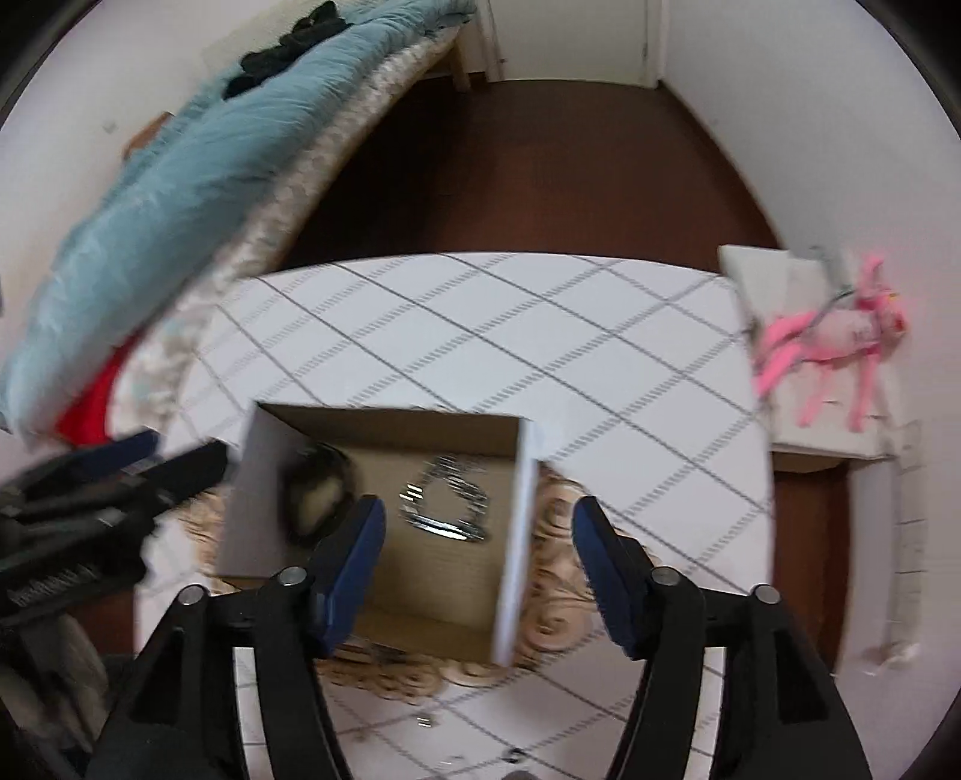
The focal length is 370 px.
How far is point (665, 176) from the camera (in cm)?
95.9
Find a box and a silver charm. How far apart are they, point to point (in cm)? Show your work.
Box: pixel (438, 597), depth ~ 21.3 cm
Silver charm: pixel (445, 467), depth ~ 24.2 cm
Difference across the image ~ 8.1 cm
Depth difference = 24.2 - 21.3 = 2.9 cm
Distance = sqrt(difference across the image**2 + depth difference**2) = sqrt(8.1**2 + 2.9**2) = 8.6 cm
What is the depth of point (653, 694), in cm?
4.3
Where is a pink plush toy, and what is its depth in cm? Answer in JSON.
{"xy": [792, 334], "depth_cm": 46.8}
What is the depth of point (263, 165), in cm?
38.4
